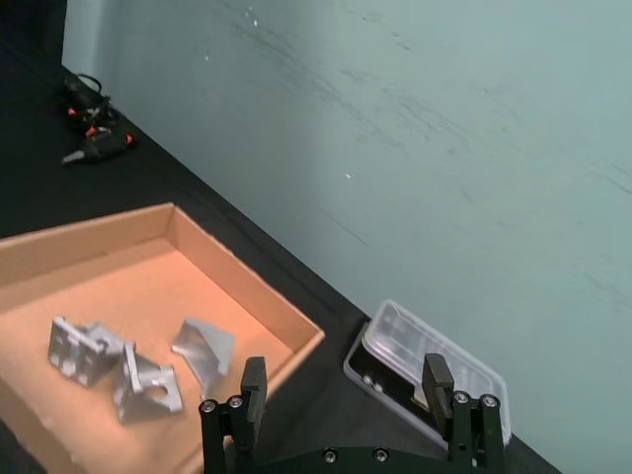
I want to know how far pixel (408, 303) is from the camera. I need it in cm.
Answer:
74.0 centimeters.
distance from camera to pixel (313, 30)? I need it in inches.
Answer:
27.4 inches.
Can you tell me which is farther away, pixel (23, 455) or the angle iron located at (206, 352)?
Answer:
The angle iron located at (206, 352).
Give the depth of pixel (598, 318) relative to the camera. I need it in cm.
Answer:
59.3 centimeters.
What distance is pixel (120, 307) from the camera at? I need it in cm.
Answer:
31.2 centimeters.
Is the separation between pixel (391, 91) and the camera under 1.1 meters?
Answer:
Yep.
